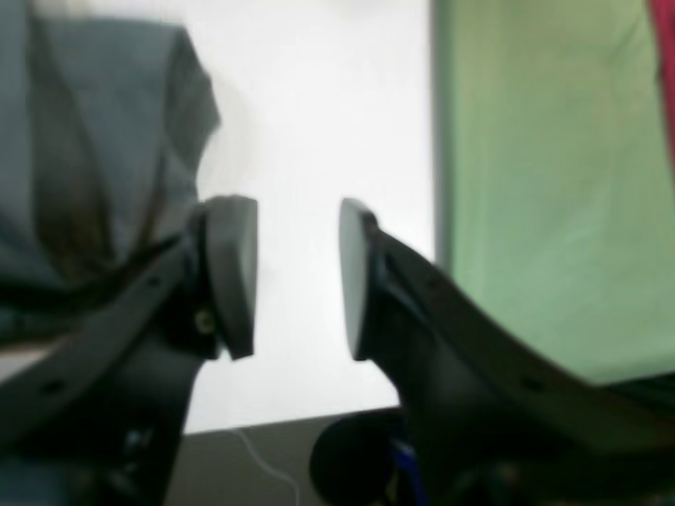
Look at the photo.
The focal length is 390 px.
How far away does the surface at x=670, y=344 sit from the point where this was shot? 12.2 inches
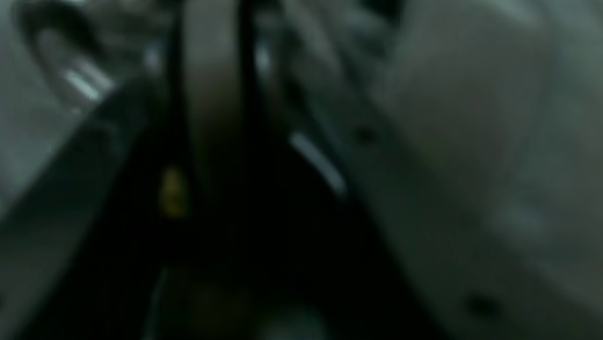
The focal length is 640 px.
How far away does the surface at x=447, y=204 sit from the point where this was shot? 2.9 inches
